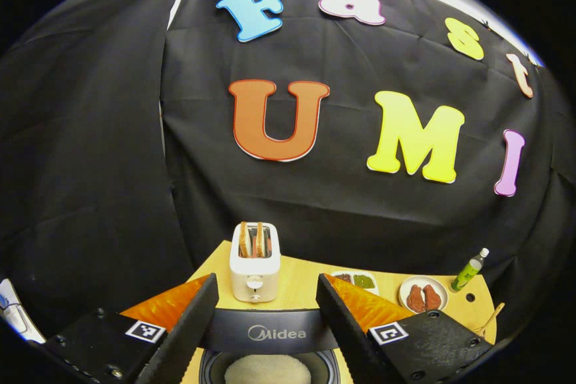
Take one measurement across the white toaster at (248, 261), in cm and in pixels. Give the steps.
True size ~ 10.7 cm
Endpoints: (229, 261), (280, 263)
Apparent size = sqrt((280 - 229)**2 + (263 - 261)**2) = 51 px
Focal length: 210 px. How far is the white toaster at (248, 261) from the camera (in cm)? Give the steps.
Depth = focal length * true size / apparent size = 210 * 10.7 / 51 = 44.1 cm
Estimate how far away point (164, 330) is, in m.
0.063
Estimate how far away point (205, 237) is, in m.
0.812
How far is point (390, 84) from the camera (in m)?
0.490
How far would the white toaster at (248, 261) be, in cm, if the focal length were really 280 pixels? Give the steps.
Depth = focal length * true size / apparent size = 280 * 10.7 / 51 = 58.7 cm
